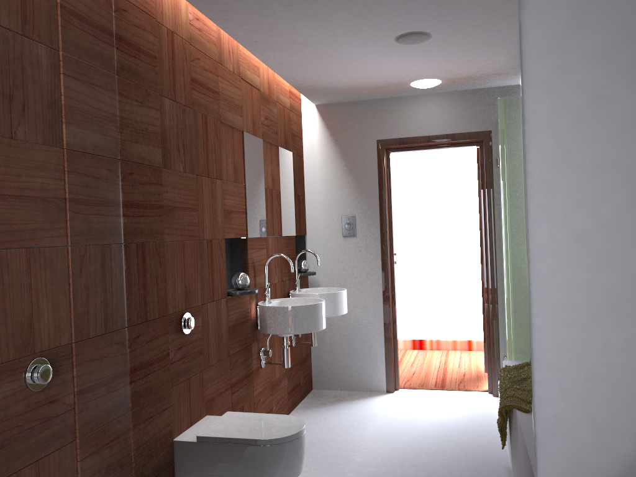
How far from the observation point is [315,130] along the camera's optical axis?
1.88 meters

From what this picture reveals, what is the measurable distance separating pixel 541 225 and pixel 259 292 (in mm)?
961

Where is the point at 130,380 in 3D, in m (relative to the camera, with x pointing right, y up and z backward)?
(-0.71, -0.54, -2.09)

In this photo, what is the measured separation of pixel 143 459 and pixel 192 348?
0.48m

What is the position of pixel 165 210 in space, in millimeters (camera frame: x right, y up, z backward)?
(-564, 102, -2036)

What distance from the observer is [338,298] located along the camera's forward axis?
73.7 inches

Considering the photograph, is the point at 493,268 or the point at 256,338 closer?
the point at 493,268

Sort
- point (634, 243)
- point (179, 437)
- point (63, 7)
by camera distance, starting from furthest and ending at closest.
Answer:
point (179, 437) > point (63, 7) > point (634, 243)

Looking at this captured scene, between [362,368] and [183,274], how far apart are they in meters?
0.73

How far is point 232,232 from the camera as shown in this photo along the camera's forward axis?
1.97m

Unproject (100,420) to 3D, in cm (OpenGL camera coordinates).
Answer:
(-76, -63, -192)

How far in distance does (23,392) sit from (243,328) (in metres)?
0.70

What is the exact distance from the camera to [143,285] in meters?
2.07

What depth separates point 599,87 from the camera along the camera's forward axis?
1671mm

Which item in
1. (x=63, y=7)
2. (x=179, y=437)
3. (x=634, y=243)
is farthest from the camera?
(x=179, y=437)

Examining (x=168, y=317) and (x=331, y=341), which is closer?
(x=331, y=341)

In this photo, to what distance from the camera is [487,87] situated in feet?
5.69

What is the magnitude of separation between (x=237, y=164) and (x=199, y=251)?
35cm

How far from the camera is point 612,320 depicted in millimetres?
1672

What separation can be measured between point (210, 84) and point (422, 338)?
1.16m

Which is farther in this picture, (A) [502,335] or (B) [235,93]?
(B) [235,93]

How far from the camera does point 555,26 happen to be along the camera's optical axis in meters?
1.70

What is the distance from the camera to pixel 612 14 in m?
1.66
